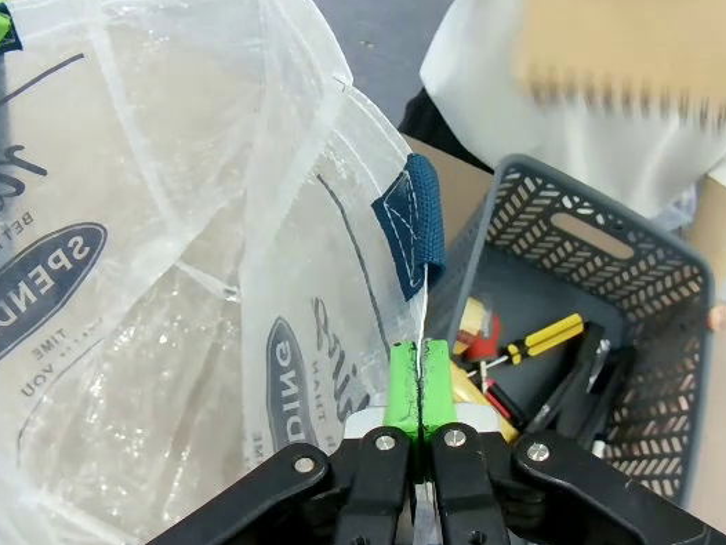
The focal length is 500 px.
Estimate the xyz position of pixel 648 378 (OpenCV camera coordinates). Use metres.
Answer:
(0.304, 0.115, 0.469)

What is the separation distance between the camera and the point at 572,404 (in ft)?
1.47

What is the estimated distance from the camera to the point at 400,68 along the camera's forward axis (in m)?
1.85

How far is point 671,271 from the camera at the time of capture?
0.45 m

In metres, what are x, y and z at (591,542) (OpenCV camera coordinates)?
(0.046, 0.056, 0.085)

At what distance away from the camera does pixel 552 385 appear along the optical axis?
473 mm

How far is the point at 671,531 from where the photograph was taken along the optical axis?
0.07 metres

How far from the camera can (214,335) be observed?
0.40 m

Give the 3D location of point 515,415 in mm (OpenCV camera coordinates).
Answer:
(141, 134, 439)

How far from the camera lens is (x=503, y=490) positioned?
0.316ft

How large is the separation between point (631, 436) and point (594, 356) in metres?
0.10

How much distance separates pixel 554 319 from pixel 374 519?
0.46 meters

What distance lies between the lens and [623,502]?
79 millimetres

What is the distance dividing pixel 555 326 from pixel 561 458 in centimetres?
41.4

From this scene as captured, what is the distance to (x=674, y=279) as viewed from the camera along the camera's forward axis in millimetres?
458
